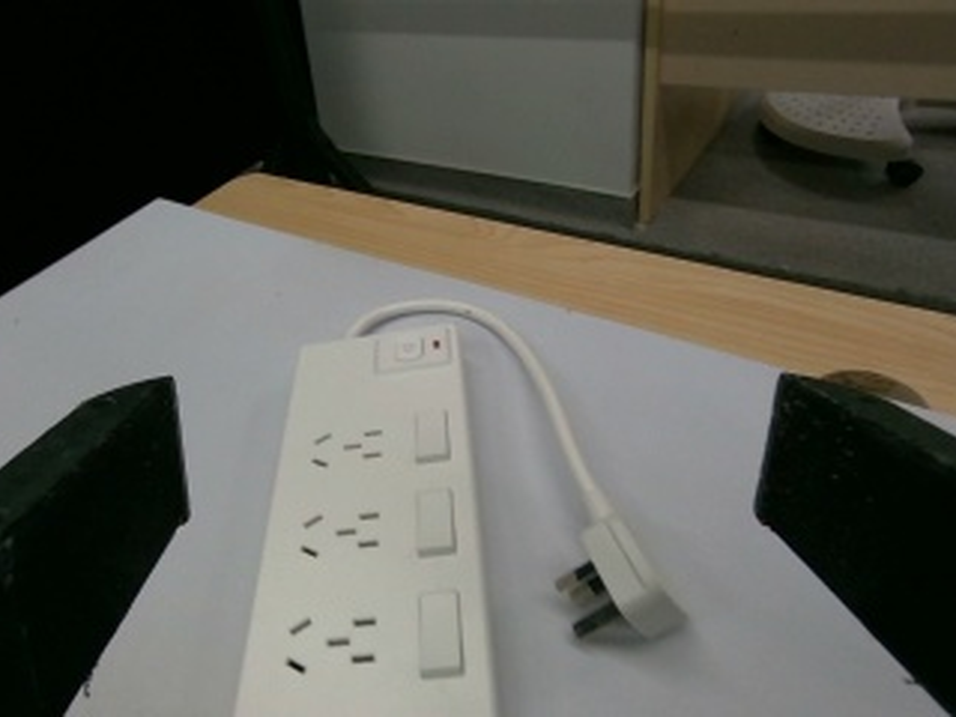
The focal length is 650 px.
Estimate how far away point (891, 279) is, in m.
1.23
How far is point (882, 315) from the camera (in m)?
0.35
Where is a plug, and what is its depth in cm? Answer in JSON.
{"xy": [619, 575], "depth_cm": 21.4}
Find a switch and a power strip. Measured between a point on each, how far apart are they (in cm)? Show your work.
Switch: pixel (440, 604), depth ~ 22.5 cm
Power strip: pixel (368, 631), depth ~ 22.2 cm
Gap in the image plane ~ 2.6 cm
Depth gap = 22.5 - 22.2 = 0.3 cm
Straight-line distance = sqrt(gap in the image plane**2 + depth gap**2) = sqrt(2.6**2 + 0.3**2) = 2.6 cm
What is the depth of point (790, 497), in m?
0.09
